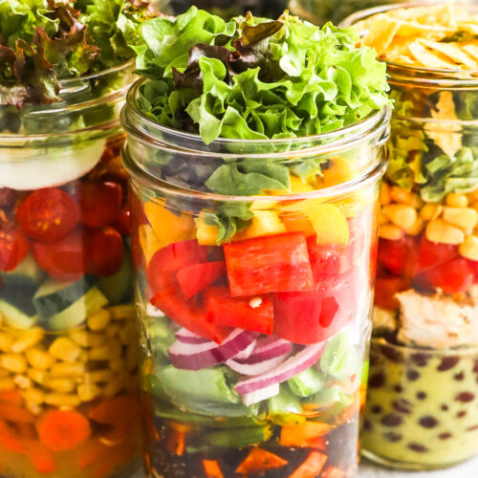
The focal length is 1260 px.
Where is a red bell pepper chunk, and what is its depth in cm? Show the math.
Position in the image: (269, 265)
Edges: (228, 268), (309, 262)
Apparent size = √((309 − 228)² + (268 − 262)²) = 81 px
Physical size ≈ 2.8 cm
Distance = focal length × physical size / apparent size = 1260 × 2.8 / 81 = 43.6 cm
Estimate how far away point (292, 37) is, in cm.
42.4
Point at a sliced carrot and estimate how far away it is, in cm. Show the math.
Position in the image: (63, 429)
Edges: (36, 430), (90, 428)
Apparent size = √((90 − 36)² + (430 − 428)²) = 54 px
Physical size ≈ 2.2 cm
Distance = focal length × physical size / apparent size = 1260 × 2.2 / 54 = 51.3 cm
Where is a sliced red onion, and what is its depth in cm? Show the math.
Position in the image: (282, 370)
Edges: (238, 393), (324, 346)
Apparent size = √((324 − 238)² + (393 − 346)²) = 98 px
Physical size ≈ 3.5 cm
Distance = focal length × physical size / apparent size = 1260 × 3.5 / 98 = 45.0 cm
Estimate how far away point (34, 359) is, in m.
0.500
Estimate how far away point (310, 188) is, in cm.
43.1
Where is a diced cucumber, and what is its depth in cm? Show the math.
Position in the image: (77, 311)
Edges: (48, 328), (102, 294)
Apparent size = √((102 − 48)² + (328 − 294)²) = 64 px
Physical size ≈ 2.5 cm
Distance = focal length × physical size / apparent size = 1260 × 2.5 / 64 = 49.2 cm
